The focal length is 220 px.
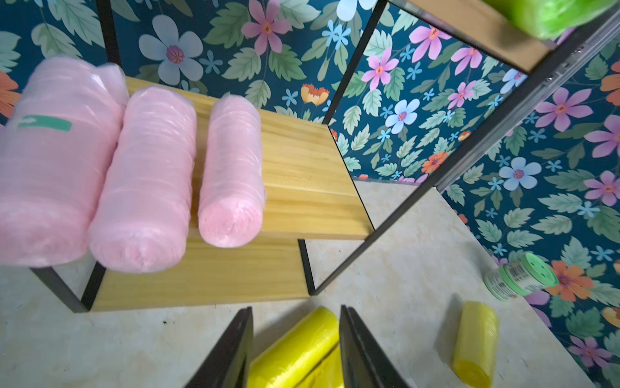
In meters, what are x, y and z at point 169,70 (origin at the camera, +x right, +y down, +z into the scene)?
(-0.208, -0.187, 0.345)

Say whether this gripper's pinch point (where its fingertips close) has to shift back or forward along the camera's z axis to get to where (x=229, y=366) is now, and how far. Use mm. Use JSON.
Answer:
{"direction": "back", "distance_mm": 29}

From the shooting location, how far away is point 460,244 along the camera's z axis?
1.988ft

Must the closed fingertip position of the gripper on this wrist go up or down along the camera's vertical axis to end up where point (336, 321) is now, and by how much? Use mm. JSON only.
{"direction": "down", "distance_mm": 112}

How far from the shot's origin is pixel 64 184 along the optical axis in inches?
4.30

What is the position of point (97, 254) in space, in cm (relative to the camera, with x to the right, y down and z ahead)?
(-10.5, 2.8, 11.2)

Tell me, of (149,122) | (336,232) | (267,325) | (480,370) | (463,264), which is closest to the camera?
(149,122)

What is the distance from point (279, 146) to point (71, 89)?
18.4 centimetres

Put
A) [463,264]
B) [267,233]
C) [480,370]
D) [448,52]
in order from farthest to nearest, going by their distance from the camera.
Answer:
[463,264], [448,52], [480,370], [267,233]

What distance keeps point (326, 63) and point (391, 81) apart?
16.3cm

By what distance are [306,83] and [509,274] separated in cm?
60.0

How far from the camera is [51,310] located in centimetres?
23.8

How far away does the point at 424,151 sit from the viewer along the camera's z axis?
670 millimetres

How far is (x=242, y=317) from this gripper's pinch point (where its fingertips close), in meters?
0.025

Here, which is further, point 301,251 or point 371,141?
point 371,141

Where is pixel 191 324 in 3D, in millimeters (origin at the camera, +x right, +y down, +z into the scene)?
(-138, 154, 277)

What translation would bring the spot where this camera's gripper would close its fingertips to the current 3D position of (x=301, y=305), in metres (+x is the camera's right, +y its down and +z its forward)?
(0.003, 0.111, 0.246)

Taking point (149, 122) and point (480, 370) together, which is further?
point (480, 370)

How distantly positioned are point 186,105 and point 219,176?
0.088 meters

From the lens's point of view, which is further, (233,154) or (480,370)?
(480,370)

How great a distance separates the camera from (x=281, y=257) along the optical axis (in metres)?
0.371

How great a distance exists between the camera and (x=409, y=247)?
524 millimetres

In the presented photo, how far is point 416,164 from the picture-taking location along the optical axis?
2.314ft

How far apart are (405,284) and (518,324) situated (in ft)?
0.980

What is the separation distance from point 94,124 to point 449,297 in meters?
0.612

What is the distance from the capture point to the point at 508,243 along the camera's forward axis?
648 millimetres

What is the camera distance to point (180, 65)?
34.5 cm
